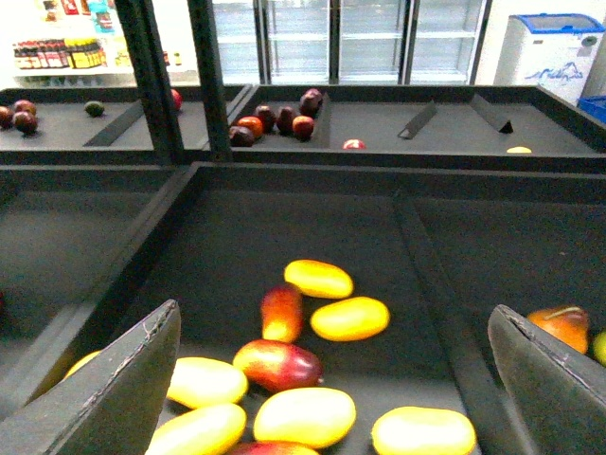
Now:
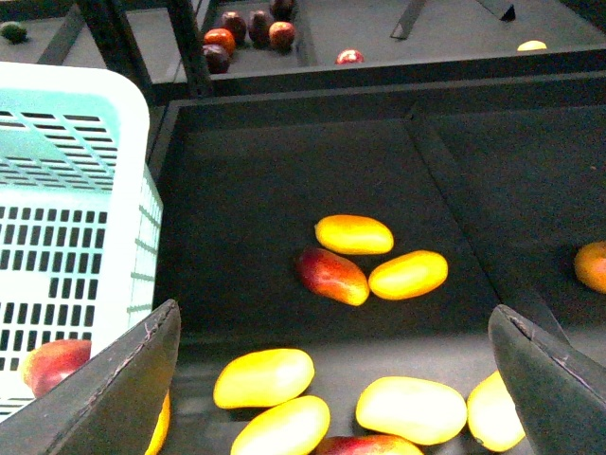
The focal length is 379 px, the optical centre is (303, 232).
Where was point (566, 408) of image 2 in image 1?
on the gripper
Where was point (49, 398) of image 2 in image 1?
on the gripper
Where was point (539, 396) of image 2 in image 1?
on the gripper
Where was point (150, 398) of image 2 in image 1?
on the gripper
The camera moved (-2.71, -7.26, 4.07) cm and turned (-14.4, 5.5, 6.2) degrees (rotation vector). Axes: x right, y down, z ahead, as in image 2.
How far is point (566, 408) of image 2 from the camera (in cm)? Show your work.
Match in image 1: it moves with the camera, so can't triangulate
Estimated depth ≈ 7.4 cm
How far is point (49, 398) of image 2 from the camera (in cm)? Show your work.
Match in image 1: it moves with the camera, so can't triangulate
Estimated depth ≈ 6.5 cm
